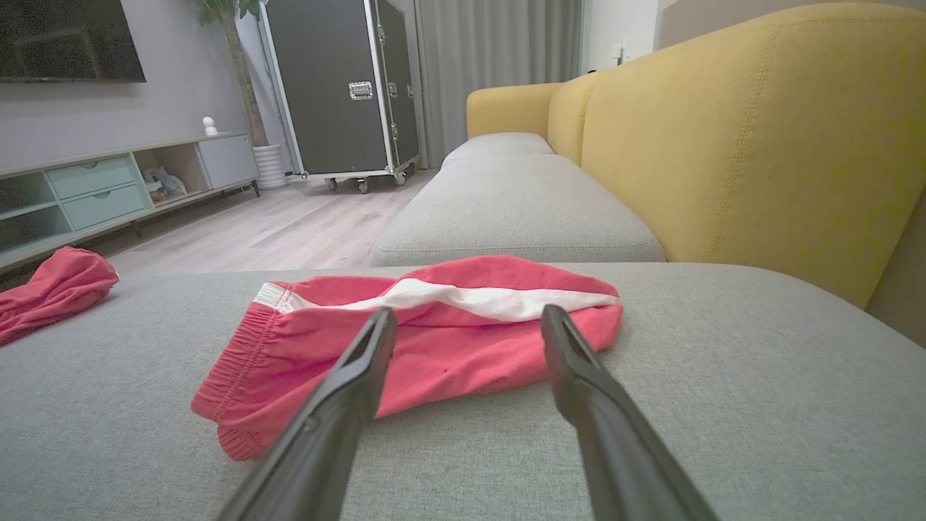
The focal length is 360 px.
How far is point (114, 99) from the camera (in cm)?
206.2
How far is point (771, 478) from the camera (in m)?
0.187
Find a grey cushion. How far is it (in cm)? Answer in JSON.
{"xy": [516, 205], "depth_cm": 75.7}
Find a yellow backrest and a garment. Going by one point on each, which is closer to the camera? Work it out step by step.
Yellow backrest: pixel (754, 142), depth ≈ 48.7 cm
Garment: pixel (467, 349), depth ≈ 25.4 cm
Depths: 25.4 < 48.7
Closer to the camera: garment
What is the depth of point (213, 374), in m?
0.193
